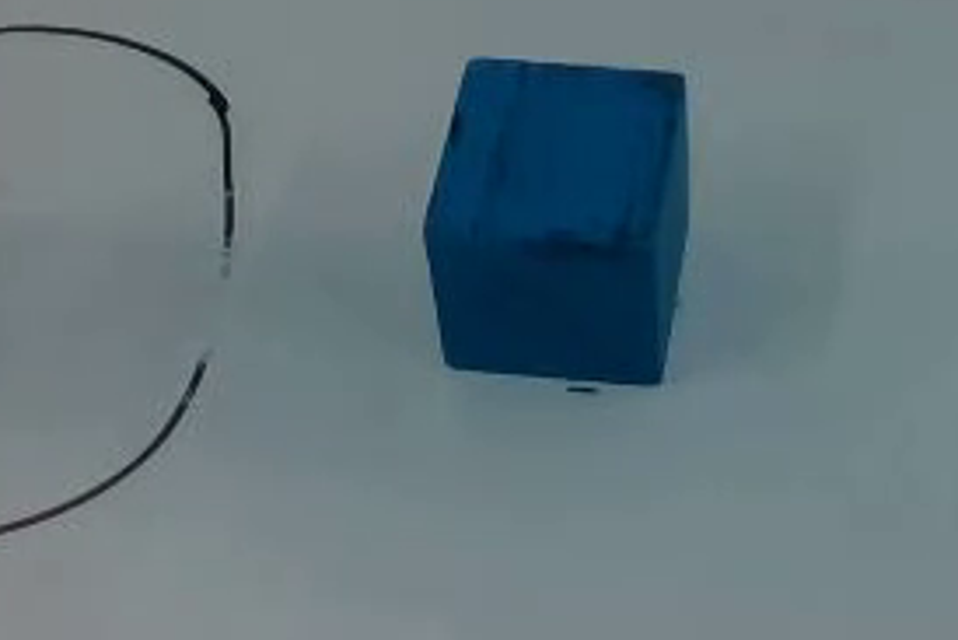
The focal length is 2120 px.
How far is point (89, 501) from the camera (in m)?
0.46
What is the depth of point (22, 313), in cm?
48.8
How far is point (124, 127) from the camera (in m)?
0.53
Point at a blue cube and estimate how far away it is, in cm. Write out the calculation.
Pixel: (564, 190)
Edge pixels: (544, 374), (568, 67)
Size in pixels = √((568 − 544)² + (374 − 67)²) = 308 px
Real size ≈ 6.6 cm
Depth = focal length × real size ÷ size in pixels = 2120 × 6.6 ÷ 308 = 45.4 cm
